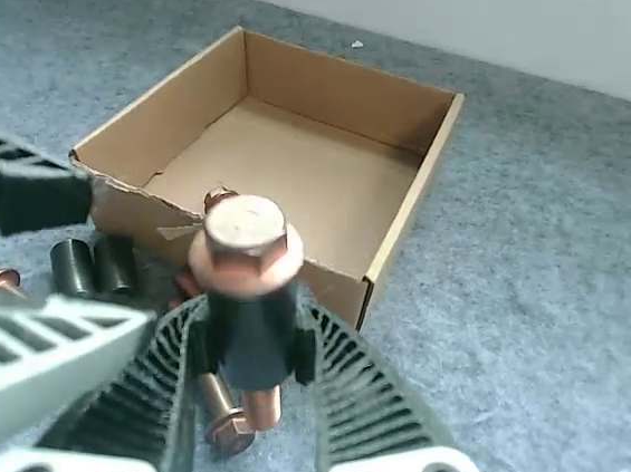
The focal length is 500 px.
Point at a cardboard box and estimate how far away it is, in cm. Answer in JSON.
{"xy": [324, 134], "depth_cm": 33.7}
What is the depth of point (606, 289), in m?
0.259
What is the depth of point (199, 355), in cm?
10.7
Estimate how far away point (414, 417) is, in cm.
8.5
